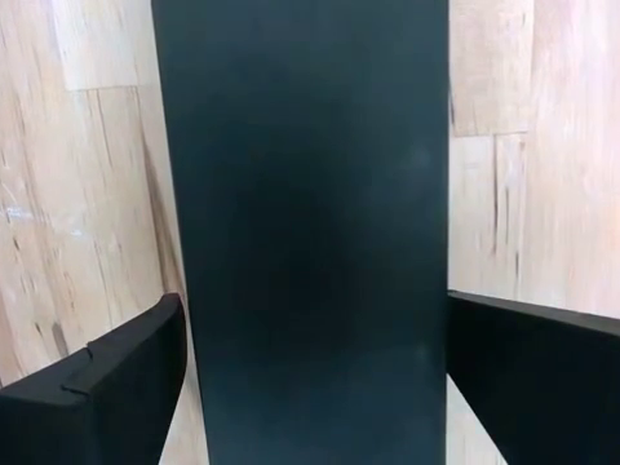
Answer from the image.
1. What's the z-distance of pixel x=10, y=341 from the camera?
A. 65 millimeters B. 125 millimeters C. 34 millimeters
B.
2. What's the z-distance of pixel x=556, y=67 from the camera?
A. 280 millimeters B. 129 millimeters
B.
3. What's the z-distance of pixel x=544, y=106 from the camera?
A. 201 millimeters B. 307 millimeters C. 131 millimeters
C.
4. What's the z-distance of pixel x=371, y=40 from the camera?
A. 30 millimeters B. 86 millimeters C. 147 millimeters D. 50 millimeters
B.
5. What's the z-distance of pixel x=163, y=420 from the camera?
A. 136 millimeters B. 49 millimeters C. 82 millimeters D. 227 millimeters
C.
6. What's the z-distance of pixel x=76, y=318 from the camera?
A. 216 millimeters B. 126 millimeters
B.
